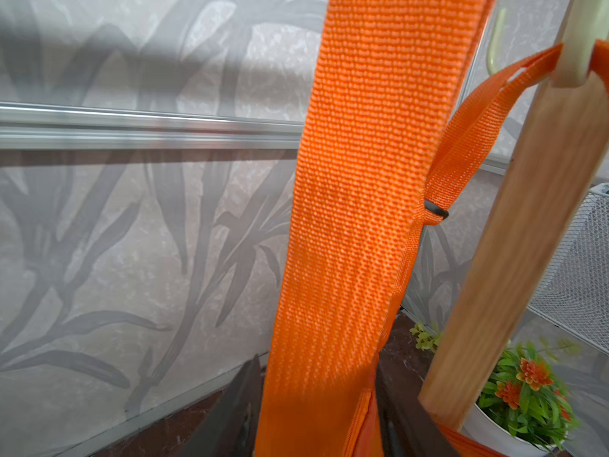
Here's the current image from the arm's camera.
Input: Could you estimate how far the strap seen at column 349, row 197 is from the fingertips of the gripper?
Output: About 62 mm.
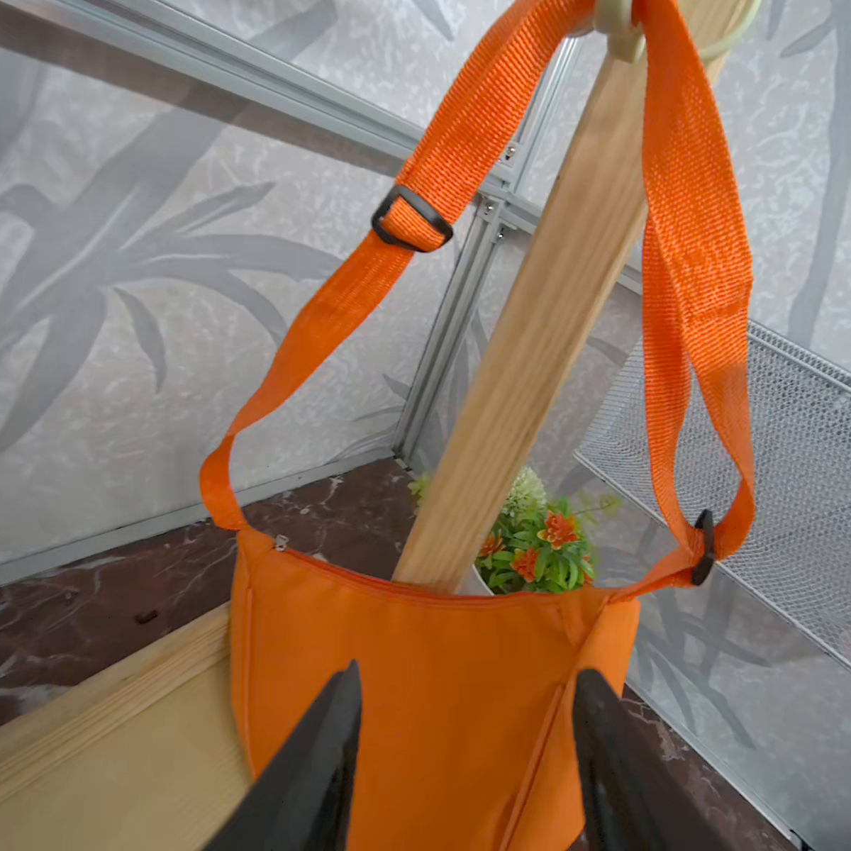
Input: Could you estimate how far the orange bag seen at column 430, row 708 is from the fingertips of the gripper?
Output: About 205 mm.
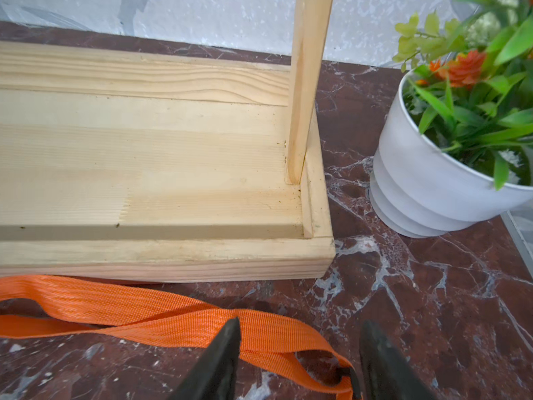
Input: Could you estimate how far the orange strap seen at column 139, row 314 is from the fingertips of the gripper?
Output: About 142 mm.
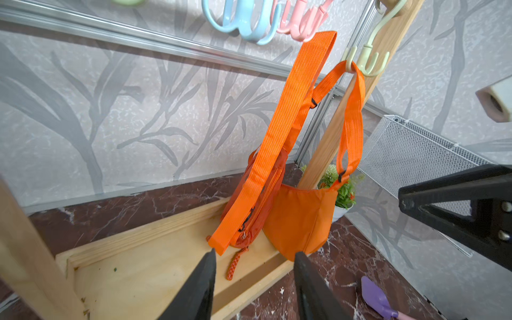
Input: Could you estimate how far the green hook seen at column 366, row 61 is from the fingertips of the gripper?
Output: About 368 mm.
